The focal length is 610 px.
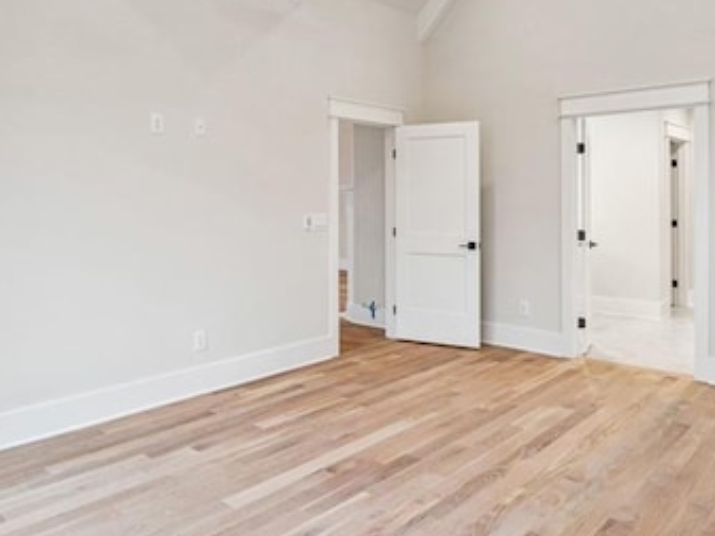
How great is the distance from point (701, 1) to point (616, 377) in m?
2.90

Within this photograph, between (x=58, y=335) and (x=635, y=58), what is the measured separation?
4.60 metres

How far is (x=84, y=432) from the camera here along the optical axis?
3.64m

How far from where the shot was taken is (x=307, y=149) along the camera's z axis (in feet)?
16.4

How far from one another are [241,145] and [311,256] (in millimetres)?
1138

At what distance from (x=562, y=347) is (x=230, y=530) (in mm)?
3616

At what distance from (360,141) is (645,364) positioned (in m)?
3.56

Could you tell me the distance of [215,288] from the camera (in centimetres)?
440

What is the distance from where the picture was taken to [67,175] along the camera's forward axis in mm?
3536

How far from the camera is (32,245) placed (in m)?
3.45

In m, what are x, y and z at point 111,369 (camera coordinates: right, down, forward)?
(-1.53, 0.61, 3.87)

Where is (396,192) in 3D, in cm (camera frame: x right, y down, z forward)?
(38, -74, 588)

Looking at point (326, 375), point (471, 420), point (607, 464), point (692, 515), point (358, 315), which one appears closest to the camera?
point (692, 515)

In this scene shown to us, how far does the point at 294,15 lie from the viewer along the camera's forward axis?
477 cm

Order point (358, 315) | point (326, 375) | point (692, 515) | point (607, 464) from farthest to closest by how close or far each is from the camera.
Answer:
point (358, 315), point (326, 375), point (607, 464), point (692, 515)

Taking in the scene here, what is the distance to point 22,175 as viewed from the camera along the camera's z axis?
3.36 metres

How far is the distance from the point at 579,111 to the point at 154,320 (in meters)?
3.75

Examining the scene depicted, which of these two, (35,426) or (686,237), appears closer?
(35,426)

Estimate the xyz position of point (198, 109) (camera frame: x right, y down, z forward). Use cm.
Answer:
(-110, -110, 416)

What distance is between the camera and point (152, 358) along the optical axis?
406cm

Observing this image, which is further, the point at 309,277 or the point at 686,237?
the point at 686,237

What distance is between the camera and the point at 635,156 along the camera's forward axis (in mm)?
7241

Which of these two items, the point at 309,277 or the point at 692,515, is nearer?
the point at 692,515
